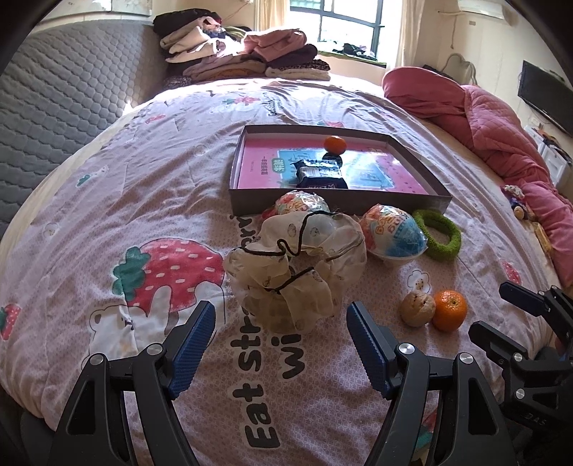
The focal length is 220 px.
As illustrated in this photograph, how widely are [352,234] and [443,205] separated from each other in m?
0.205

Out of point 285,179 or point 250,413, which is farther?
point 285,179

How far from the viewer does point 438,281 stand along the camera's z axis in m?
0.194

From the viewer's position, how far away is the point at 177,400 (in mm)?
118

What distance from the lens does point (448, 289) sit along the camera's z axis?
189 mm

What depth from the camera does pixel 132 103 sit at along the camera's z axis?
2.229 ft

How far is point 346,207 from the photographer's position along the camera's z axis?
0.244 meters

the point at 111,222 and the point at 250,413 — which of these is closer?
the point at 250,413

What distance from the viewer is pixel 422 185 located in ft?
0.984

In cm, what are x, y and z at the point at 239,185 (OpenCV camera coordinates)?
(-5.6, -7.7, 27.3)

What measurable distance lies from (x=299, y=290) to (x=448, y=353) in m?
0.158

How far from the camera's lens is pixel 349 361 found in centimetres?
14.5

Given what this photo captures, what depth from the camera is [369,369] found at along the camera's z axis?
7.9 centimetres

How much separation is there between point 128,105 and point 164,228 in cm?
92.6

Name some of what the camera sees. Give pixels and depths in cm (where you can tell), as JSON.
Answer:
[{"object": "bed", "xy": [107, 201], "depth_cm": 24.7}, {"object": "crumpled mesh bag", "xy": [297, 265]}]

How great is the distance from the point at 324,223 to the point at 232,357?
0.385ft

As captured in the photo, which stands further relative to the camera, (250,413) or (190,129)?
(190,129)

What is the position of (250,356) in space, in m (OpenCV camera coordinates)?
(-0.024, 0.080, 0.145)
